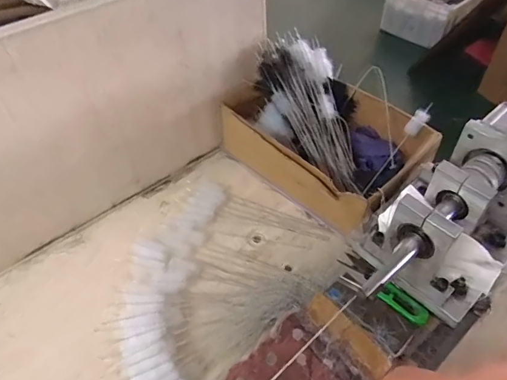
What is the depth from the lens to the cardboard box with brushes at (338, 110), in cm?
62.7
